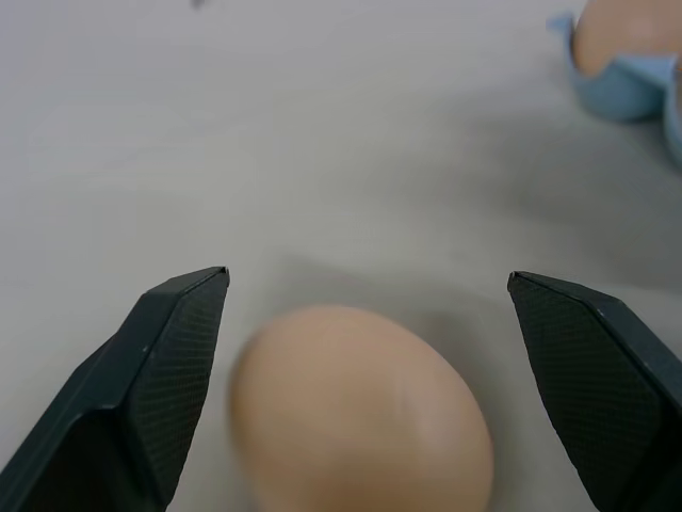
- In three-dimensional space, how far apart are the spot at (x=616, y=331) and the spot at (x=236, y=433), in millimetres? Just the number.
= 67
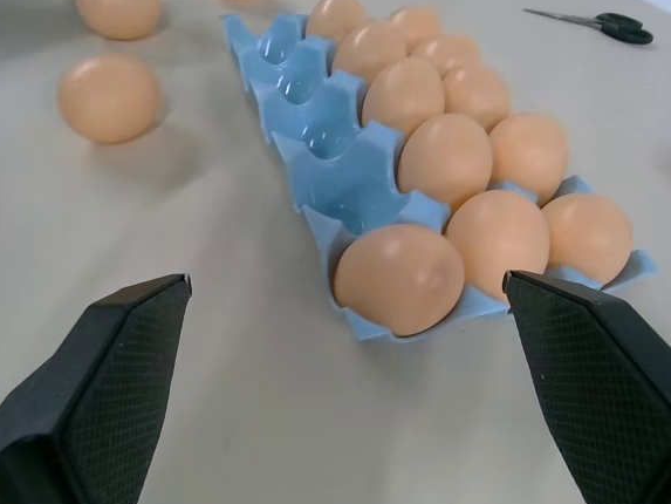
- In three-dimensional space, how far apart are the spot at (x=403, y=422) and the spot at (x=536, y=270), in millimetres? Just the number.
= 78
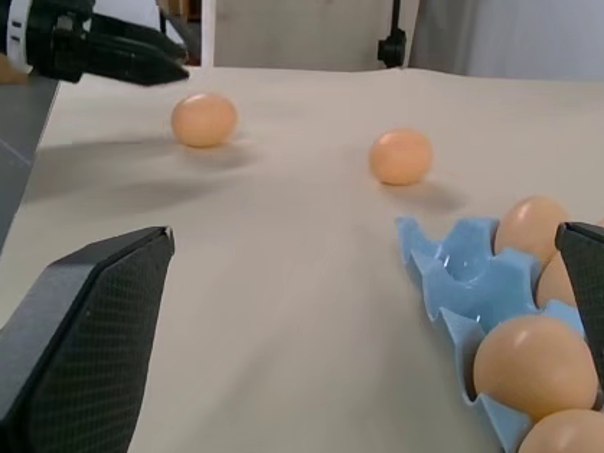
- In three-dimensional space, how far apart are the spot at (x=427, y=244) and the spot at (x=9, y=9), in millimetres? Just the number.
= 308
